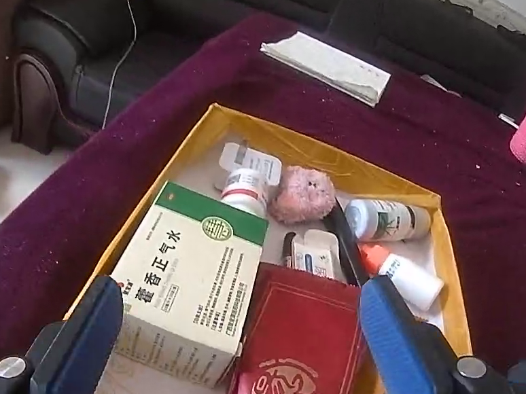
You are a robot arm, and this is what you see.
For the green-and-white medicine box at (192, 289) to get to the yellow-rimmed tray at (446, 264), it must be dragged across the image to the right.
To reach the horizontal middle of the picture, the orange cap at (374, 257) must slide left.
toward the green-and-white medicine box at (192, 289), the camera-relative depth direction for the orange cap at (374, 257): closer
